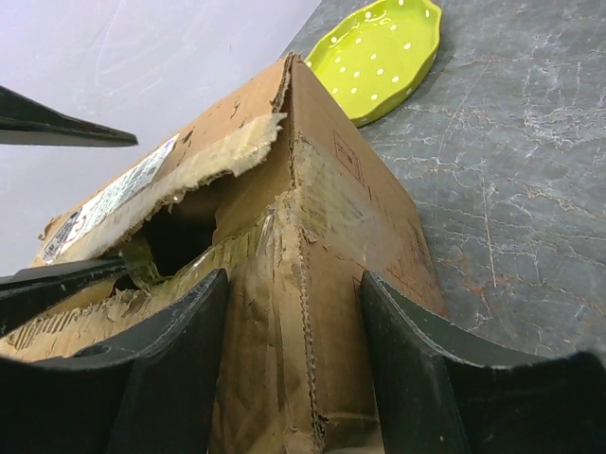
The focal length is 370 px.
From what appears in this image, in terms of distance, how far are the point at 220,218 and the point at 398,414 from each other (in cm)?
11.3

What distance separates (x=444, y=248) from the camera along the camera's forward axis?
0.965 feet

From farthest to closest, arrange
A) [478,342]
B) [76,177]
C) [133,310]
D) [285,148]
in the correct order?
[76,177] → [133,310] → [285,148] → [478,342]

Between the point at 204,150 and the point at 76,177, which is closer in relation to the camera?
the point at 204,150

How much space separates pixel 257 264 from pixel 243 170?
0.039 m

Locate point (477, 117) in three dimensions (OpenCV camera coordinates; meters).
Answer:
(0.158, -0.099, 0.329)

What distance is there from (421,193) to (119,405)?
308 millimetres

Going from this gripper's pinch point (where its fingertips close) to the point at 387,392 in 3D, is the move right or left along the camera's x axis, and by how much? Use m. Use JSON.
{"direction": "right", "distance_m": 0.028}

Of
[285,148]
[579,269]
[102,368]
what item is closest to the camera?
[102,368]

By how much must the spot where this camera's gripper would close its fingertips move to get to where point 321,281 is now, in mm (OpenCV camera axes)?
(9, -3, -23)

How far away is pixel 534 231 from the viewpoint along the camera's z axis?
0.259 metres

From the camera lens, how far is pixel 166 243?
0.677 feet

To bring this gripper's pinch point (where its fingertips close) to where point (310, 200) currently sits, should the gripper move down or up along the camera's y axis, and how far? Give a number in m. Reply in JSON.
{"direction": "up", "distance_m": 0.031}

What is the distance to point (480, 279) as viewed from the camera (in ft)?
0.875

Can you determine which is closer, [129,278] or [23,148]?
[129,278]

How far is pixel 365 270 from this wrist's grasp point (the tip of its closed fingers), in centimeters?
3.2

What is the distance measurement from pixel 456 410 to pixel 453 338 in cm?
2.1

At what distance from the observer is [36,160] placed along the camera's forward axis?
0.548 m

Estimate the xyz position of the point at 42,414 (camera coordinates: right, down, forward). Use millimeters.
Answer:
(-33, 24, 47)

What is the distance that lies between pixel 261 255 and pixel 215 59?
23.36 inches

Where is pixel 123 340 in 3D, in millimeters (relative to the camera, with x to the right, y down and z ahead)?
(-40, 25, 82)

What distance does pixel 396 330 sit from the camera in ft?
0.332

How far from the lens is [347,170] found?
0.192 meters

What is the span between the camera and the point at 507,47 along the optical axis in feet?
1.128

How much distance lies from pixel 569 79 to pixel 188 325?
0.346 meters

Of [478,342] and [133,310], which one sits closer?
[478,342]

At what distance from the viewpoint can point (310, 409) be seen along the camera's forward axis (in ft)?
0.324
